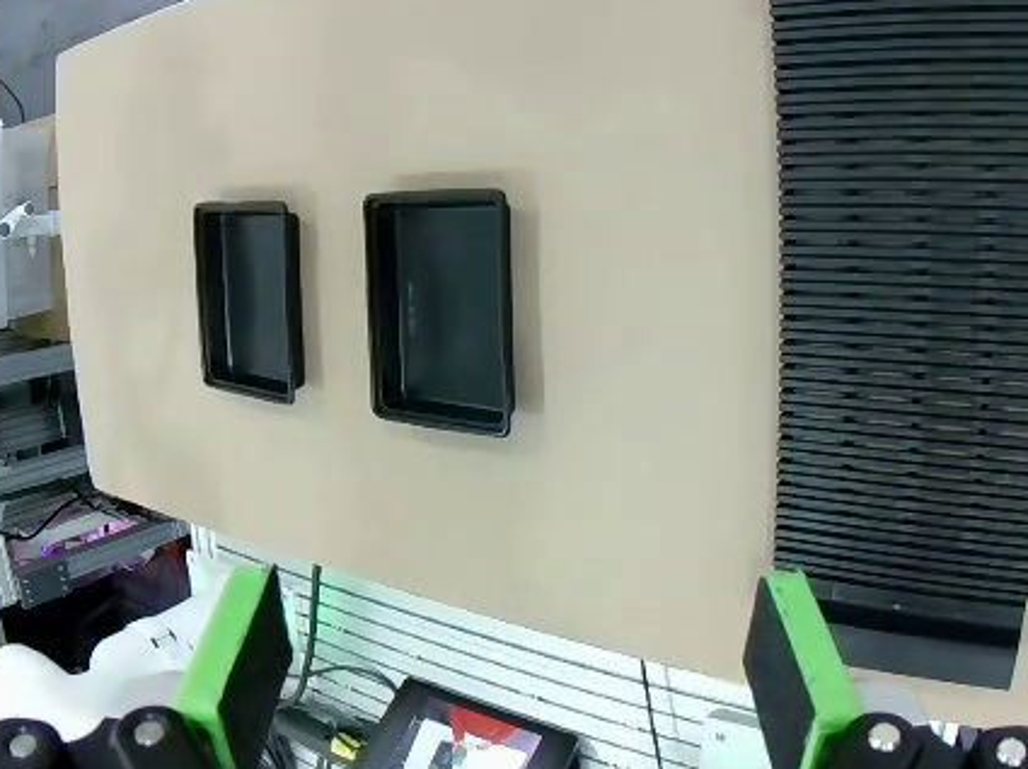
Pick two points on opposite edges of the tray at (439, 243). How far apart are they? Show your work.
True size: about 19.0 cm
Opposite edges: (436, 191), (442, 428)
Size in pixels = sqrt((442 - 436)^2 + (428 - 191)^2) = 237 px
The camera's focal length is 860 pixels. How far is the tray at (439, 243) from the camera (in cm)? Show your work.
Distance from the camera = focal length * true size / size in pixels = 860 * 19.0 / 237 = 68.9 cm
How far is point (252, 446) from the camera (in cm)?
88.9
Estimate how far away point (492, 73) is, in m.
0.647
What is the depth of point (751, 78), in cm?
53.9
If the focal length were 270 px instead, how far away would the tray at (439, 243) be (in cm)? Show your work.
Distance from the camera = focal length * true size / size in pixels = 270 * 19.0 / 237 = 21.6 cm
